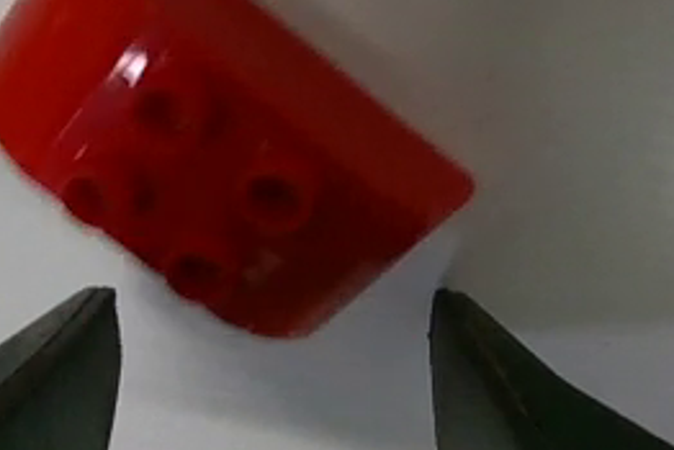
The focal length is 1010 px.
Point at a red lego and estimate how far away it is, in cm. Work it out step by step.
Location: (212, 153)
Endpoints: (116, 242), (289, 32)
Span in the image = sqrt((289 - 116)^2 + (242 - 32)^2) = 272 px
Actual span ≈ 3.4 cm
Depth = focal length * actual span / span in the image = 1010 * 3.4 / 272 = 12.6 cm
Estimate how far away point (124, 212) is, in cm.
12.3
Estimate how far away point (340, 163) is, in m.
0.12
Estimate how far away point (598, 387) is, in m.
0.15
